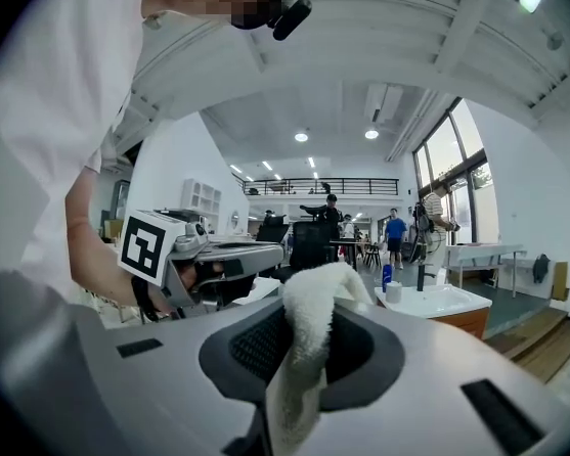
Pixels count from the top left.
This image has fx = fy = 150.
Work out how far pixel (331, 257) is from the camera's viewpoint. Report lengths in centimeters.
168.3 centimeters.
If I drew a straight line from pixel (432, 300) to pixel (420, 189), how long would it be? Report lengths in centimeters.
670.0 centimeters.
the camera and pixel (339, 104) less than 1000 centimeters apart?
Yes.
